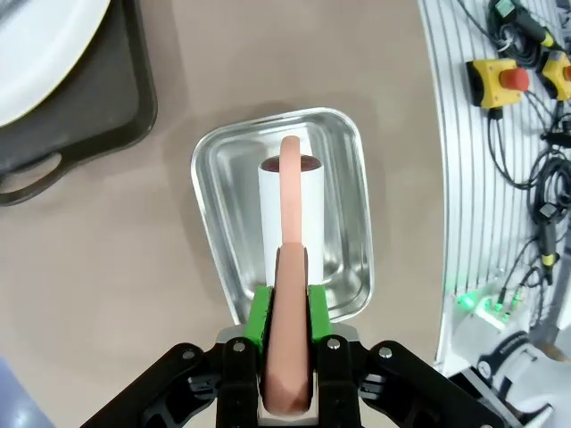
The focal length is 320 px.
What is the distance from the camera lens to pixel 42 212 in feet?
0.833

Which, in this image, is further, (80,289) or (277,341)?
(80,289)

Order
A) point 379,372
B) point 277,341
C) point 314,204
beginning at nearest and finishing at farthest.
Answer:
point 379,372 < point 277,341 < point 314,204

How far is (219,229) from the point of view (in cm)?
26.2

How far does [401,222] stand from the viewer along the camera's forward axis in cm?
32.9

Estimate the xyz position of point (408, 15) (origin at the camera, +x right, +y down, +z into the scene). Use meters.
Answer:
(0.123, -0.203, 0.263)

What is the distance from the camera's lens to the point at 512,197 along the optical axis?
53.6 cm

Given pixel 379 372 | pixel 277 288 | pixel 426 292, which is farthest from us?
pixel 426 292

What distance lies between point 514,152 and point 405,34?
404 mm

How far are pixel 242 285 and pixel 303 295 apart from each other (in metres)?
0.175

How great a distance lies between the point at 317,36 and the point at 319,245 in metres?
0.185

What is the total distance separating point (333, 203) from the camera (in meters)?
0.303

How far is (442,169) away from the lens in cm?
31.9

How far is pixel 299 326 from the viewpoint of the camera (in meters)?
0.123

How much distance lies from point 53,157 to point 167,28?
6.17 inches

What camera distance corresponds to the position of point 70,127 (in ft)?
0.776

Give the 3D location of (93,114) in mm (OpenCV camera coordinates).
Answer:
(-167, -91, 238)

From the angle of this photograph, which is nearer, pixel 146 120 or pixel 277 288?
pixel 277 288

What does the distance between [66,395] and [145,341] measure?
0.585ft

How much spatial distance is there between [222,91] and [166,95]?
4.9 cm

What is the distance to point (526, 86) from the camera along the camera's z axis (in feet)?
1.178

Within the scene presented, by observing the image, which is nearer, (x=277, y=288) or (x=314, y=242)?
(x=277, y=288)

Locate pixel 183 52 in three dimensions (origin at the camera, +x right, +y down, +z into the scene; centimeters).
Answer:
(-8.6, -14.2, 24.1)
